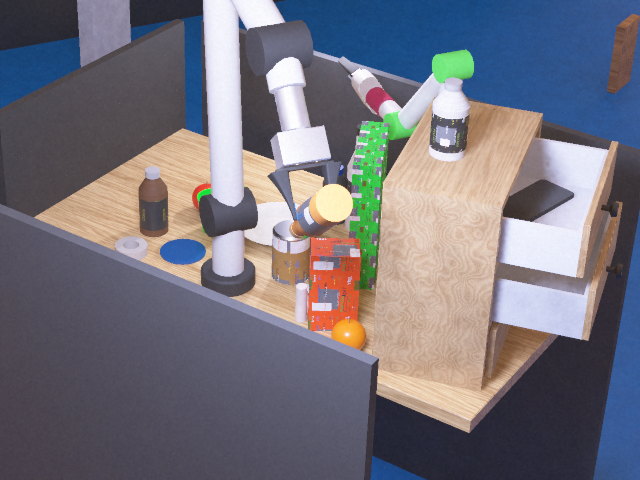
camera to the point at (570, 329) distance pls 2.49 m
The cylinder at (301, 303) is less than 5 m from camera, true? yep
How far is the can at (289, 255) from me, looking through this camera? 2.81 m
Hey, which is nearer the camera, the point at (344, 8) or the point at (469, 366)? the point at (469, 366)
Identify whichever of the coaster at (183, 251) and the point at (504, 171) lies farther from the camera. the coaster at (183, 251)
